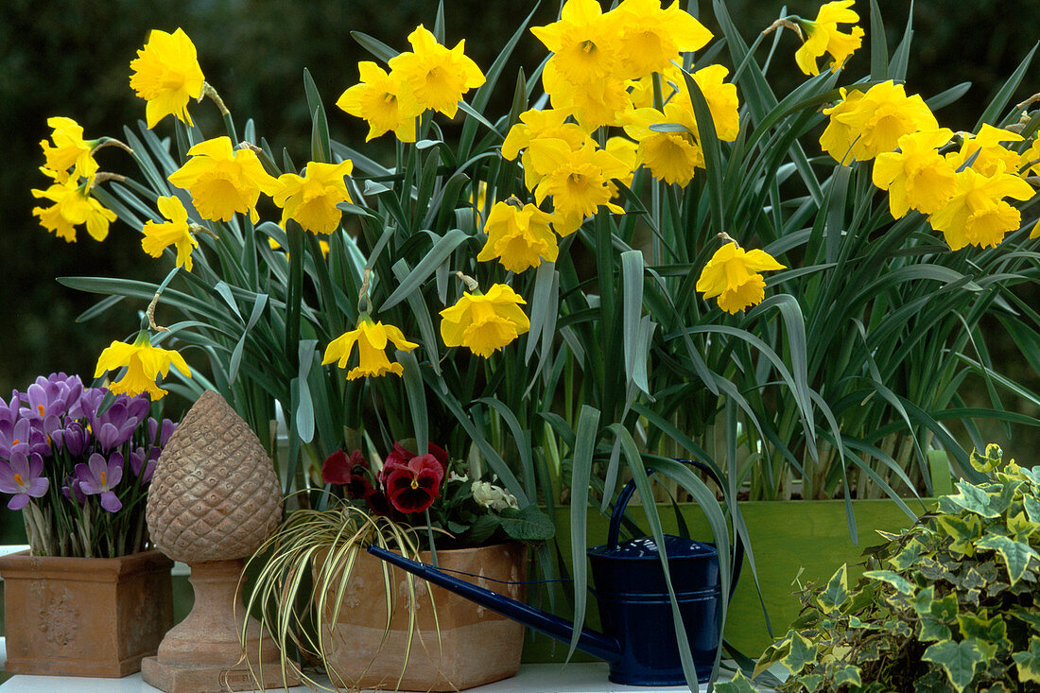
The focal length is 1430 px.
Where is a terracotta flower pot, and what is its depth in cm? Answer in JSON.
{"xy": [457, 618], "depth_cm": 122.5}
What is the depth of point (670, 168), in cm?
126.1
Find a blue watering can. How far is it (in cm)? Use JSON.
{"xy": [627, 603], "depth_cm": 123.2}
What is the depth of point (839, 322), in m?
1.317
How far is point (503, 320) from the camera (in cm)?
119.2
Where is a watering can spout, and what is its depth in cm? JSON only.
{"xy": [508, 608], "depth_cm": 119.9}
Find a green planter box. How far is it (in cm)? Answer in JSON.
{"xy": [772, 561], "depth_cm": 132.8}
